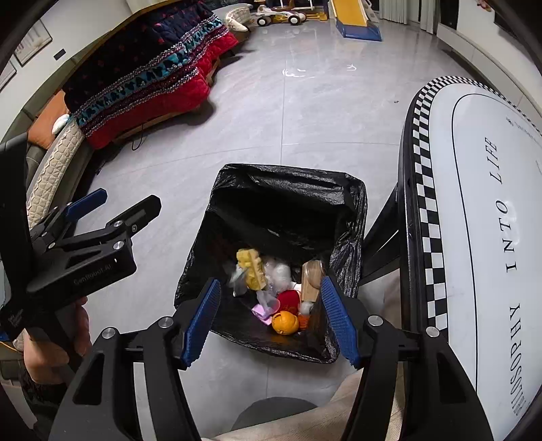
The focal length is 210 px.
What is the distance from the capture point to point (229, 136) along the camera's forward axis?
2.614ft

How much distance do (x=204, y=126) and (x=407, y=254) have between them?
3.215ft

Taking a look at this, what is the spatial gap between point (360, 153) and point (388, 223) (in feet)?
1.708

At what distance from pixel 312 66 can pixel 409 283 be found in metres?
1.283

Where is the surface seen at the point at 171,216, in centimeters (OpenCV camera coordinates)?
(-36.9, -4.4, 70.3)

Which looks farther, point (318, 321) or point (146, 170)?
point (146, 170)

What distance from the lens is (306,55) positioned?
3.323ft

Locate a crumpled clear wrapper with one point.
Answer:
[279, 271]

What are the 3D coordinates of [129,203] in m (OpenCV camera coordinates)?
(-0.653, -0.119, 0.793)

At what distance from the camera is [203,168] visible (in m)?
0.757

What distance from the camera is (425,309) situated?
0.109m

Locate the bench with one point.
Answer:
[474,204]

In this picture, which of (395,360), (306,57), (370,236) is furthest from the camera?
(306,57)

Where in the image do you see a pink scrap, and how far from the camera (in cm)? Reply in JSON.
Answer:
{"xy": [261, 310], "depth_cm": 48.6}

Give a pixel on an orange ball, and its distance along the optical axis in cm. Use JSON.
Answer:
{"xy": [285, 322], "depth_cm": 42.9}

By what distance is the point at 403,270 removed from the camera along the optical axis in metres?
0.136

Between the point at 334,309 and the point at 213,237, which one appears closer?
the point at 334,309

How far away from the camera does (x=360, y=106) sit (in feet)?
2.414

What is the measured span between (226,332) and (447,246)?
35.0 cm

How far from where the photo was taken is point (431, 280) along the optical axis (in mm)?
115

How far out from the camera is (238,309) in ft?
1.576
